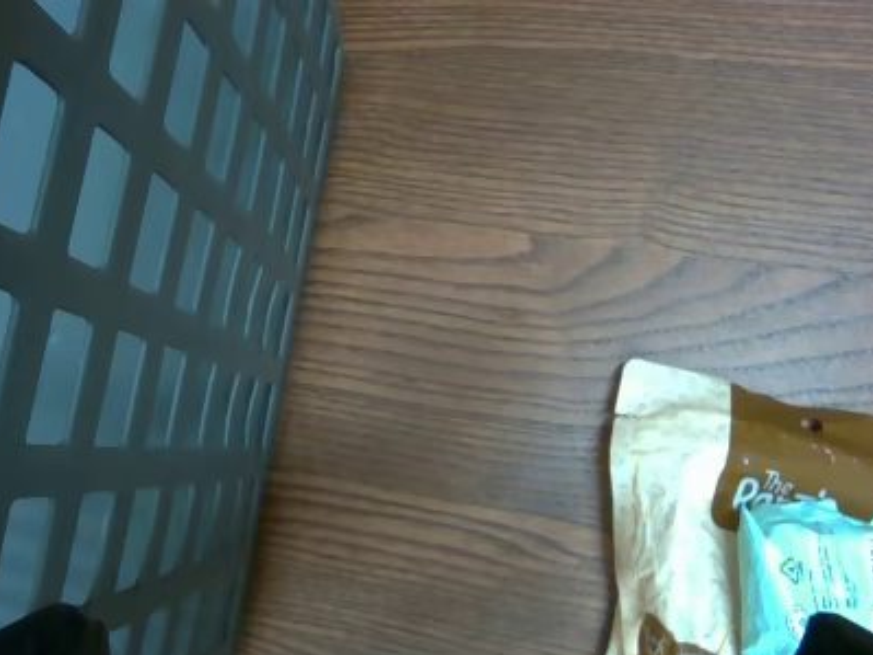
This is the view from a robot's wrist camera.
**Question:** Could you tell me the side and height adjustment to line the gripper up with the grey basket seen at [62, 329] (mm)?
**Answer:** 72 to the left, then 23 up

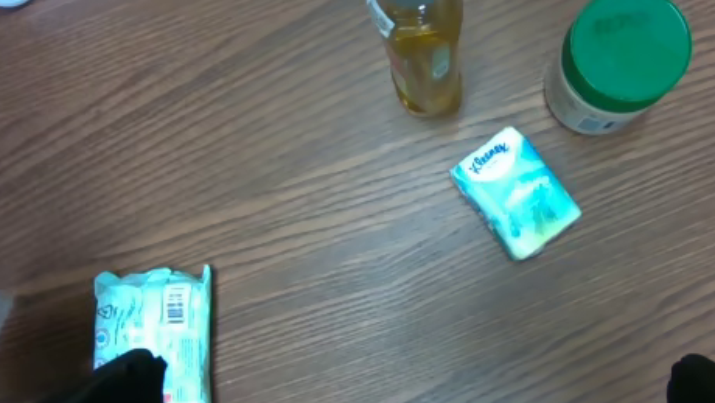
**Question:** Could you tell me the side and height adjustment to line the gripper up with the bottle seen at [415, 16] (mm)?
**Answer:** 7 to the left, then 50 up

